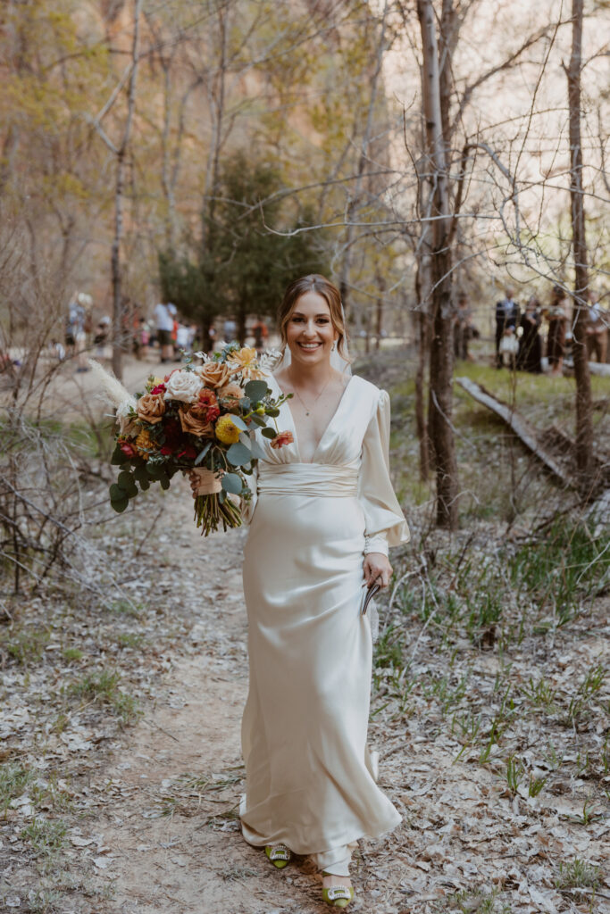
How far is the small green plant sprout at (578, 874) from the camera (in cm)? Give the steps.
Endpoints: (556, 876), (601, 876)
Actual span ~ 18.8 cm
Span in pixels = 601 - 556 = 45 px
Focal length ~ 830 px
Depth = focal length * actual span / span in pixels = 830 * 18.8 / 45 = 346.8 cm
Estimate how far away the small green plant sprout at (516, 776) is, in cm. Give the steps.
Endpoints: (514, 757), (513, 796)
Actual span ~ 19.8 cm
Span in pixels = sqrt((514 - 513)**2 + (796 - 757)**2) = 39 px
Depth = focal length * actual span / span in pixels = 830 * 19.8 / 39 = 421.4 cm
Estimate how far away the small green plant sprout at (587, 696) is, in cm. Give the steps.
Endpoints: (599, 665), (576, 728)
Actual span ~ 39.4 cm
Span in pixels = sqrt((599 - 576)**2 + (728 - 665)**2) = 67 px
Depth = focal length * actual span / span in pixels = 830 * 39.4 / 67 = 488.1 cm
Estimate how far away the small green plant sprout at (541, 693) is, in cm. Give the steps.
Endpoints: (524, 690), (555, 690)
Actual span ~ 18.6 cm
Span in pixels = 555 - 524 = 31 px
Depth = focal length * actual span / span in pixels = 830 * 18.6 / 31 = 498.0 cm
